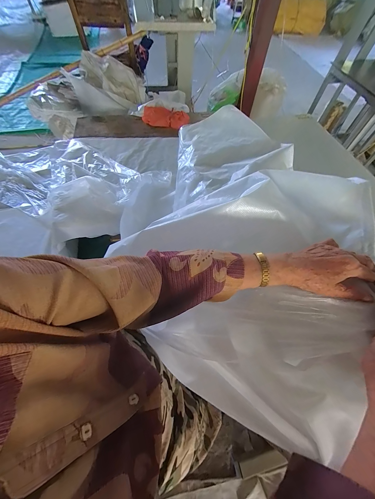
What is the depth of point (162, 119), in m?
1.167
